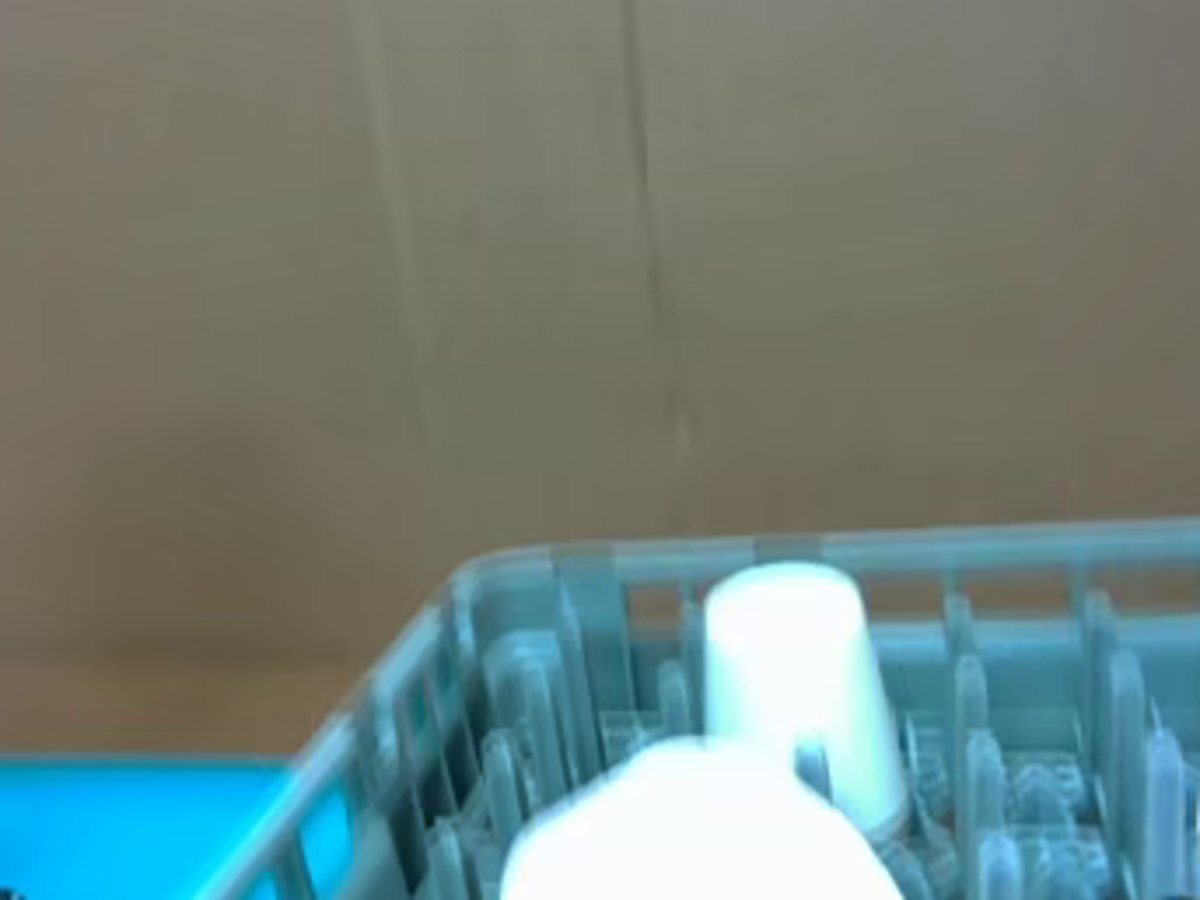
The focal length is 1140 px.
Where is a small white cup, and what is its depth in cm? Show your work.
Pixel: (795, 695)
Edges: (707, 728), (884, 686)
Span in the image = √((884 - 707)² + (728 - 686)²) = 182 px
Actual span ≈ 6.6 cm
Depth = focal length × actual span / span in the image = 1140 × 6.6 / 182 = 41.3 cm
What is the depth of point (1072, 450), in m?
0.57
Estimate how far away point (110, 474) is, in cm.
73.3
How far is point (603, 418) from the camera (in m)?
0.63
